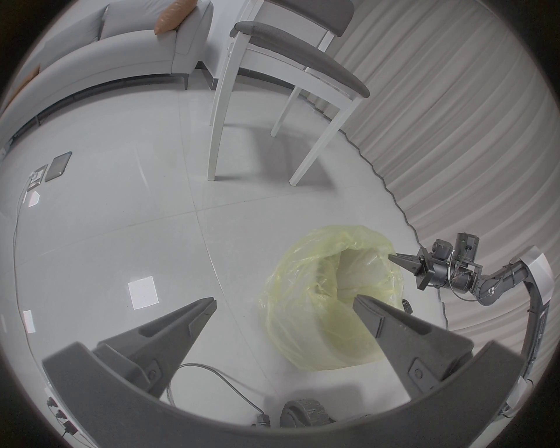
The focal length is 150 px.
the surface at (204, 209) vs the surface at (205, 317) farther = surface at (204, 209)
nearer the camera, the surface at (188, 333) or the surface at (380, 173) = surface at (188, 333)
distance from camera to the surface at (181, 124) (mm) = 537
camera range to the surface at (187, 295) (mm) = 304
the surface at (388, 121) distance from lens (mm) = 1012
